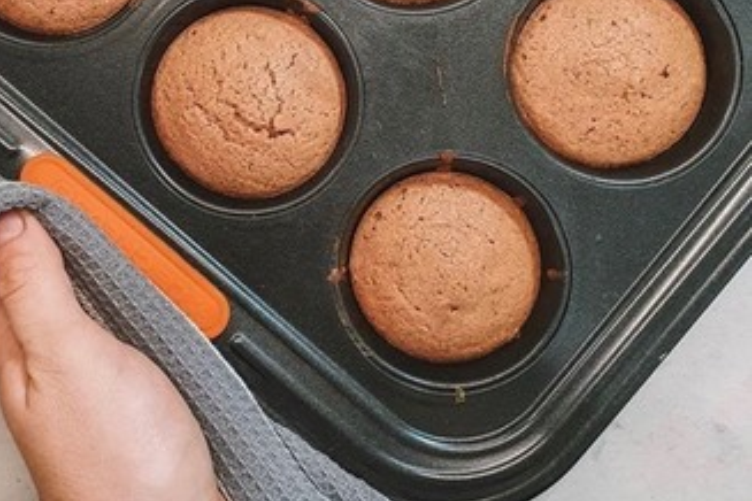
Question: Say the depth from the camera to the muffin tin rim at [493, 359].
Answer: 22.6 in

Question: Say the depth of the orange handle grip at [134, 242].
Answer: 22.0 in

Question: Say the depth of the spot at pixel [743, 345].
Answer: 24.3 in

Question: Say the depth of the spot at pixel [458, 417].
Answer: 22.3 in

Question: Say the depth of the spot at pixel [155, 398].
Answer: 21.2 in

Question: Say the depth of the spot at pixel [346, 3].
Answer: 22.5 in

